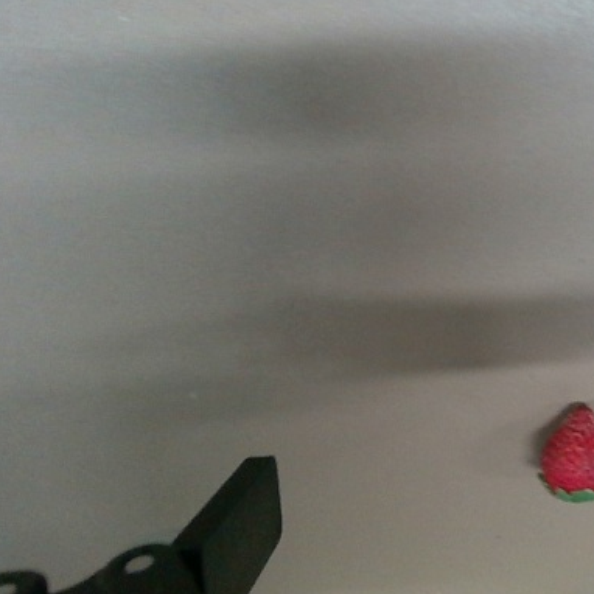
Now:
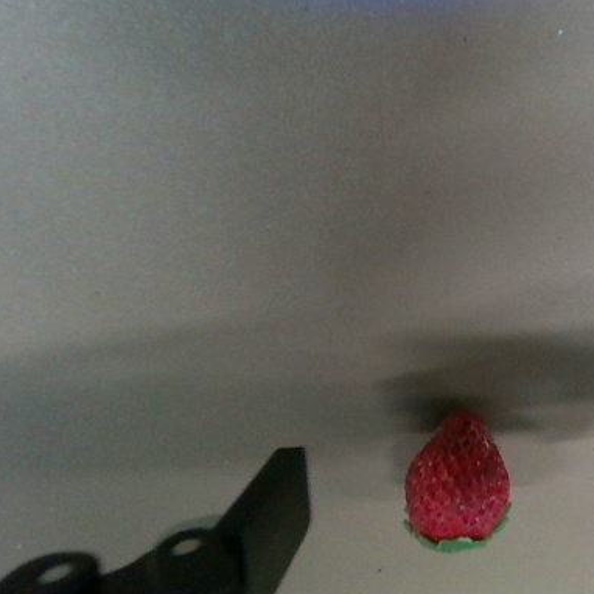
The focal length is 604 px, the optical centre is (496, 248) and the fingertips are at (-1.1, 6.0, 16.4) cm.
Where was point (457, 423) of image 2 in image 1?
[580, 414]
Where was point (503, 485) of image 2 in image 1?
out of view
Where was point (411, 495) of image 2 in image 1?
[549, 460]
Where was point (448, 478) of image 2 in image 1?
[577, 448]
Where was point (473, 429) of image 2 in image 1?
[590, 419]
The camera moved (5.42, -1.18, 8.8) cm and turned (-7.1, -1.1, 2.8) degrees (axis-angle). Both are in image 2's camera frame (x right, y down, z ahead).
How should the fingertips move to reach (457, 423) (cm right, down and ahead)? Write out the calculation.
Same point in image 1: (580, 414)
Lens distortion: small
With the camera's turn undone = (580, 414) rotated by (7.1, 1.1, -2.8) degrees = (596, 332)
Shift in x = 596 - 457 = 139 px
Pixels from centre = 596 - 496 = 100 px
Depth = (focal length * move right - pixels from centre * move ahead) / shift = (604 * 5.42 - 100 * 8.8) / 139 = (3273.68 - 880) / 139 = 2393.68 / 139 = 17.2 cm
Right of the camera = (x - centre x) * depth / focal length = (457 - 496) * 17.2 / 604 = -1.1 cm
Down from the camera = (y - centre y) * depth / focal length = (423 - 248) * 17.2 / 604 = 5.0 cm
From the fingertips = (right, down, depth) - fingertips = (-1.1, 5.0, 17.2) - (-1.1, 6.0, 16.4) = (0.0, -1.0, 0.8) cm
Between the fingers? maybe
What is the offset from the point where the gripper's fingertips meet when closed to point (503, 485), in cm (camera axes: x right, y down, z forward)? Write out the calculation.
Same point in image 1: out of view, so can't triangulate
Depth by eye ≈ 16.4 cm
Right of the camera = (x - centre x) * depth / focal length = (503 - 496) * 16.4 / 604 = 0.2 cm
Down from the camera = (y - centre y) * depth / focal length = (485 - 248) * 16.4 / 604 = 6.4 cm
From the fingertips = (right, down, depth) - fingertips = (0.2, 6.4, 16.4) - (-1.1, 6.0, 16.4) = (1.3, 0.4, 0.0) cm
Between the fingers? yes
